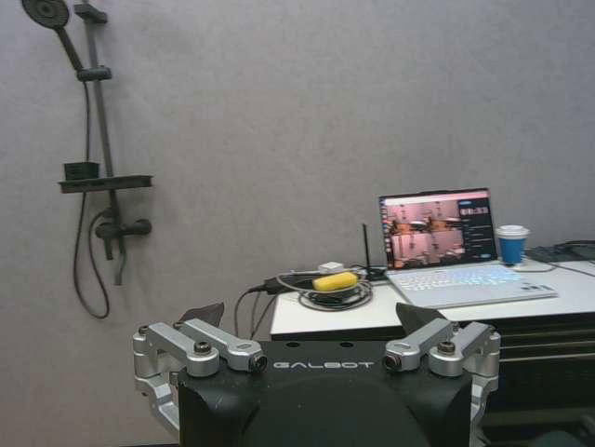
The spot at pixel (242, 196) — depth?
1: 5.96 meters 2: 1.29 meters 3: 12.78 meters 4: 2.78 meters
2
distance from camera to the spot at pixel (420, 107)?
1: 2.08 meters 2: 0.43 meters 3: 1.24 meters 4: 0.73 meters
3
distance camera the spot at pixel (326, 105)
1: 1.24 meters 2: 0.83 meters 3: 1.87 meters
1
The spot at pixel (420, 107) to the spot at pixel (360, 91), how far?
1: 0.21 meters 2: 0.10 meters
1
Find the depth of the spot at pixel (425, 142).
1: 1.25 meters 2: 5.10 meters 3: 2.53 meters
1
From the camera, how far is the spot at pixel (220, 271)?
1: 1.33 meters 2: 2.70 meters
1
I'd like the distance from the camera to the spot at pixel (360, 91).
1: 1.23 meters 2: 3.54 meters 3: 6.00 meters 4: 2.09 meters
1
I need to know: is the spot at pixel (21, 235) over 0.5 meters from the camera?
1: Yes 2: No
1
